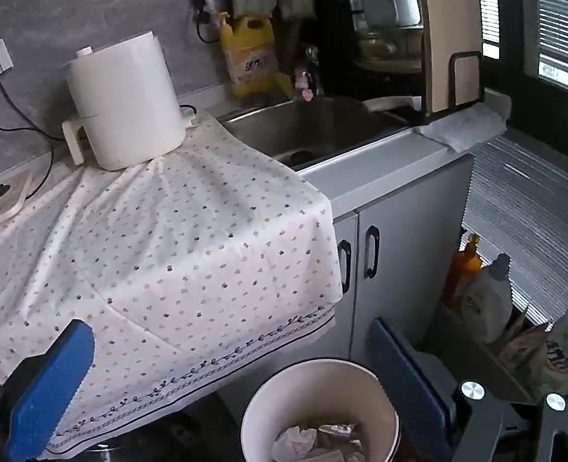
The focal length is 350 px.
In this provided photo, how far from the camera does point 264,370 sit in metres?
0.68

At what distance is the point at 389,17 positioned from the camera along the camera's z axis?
64.5cm

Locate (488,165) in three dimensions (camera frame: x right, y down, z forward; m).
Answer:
(0.535, -0.161, 0.767)

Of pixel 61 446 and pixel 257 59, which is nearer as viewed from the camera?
pixel 61 446

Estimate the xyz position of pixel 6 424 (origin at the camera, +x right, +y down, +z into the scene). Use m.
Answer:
(-0.066, 0.050, 0.055)

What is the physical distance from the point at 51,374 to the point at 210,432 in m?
0.90

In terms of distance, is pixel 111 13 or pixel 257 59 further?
pixel 257 59

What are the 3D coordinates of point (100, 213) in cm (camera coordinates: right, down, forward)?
(-31.7, -3.0, 53.8)

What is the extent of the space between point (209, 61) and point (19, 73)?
1.689 feet

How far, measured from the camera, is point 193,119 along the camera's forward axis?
0.73 metres

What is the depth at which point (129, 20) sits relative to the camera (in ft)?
2.24

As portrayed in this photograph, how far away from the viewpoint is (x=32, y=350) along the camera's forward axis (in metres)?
0.36

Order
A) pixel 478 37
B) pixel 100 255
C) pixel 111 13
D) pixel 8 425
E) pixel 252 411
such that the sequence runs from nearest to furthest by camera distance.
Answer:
pixel 8 425 → pixel 100 255 → pixel 252 411 → pixel 478 37 → pixel 111 13

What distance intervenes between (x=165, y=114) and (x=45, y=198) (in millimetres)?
327

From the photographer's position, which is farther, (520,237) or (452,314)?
(452,314)

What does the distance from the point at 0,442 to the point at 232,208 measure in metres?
0.45

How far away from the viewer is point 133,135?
61.2 cm

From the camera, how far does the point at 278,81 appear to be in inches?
33.37

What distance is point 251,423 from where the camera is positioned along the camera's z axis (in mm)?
489

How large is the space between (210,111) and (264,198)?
481mm

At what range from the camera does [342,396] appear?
58.1cm

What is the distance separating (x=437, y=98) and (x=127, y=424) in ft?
2.73

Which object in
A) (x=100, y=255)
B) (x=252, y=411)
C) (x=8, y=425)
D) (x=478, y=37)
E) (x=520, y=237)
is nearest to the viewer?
(x=8, y=425)
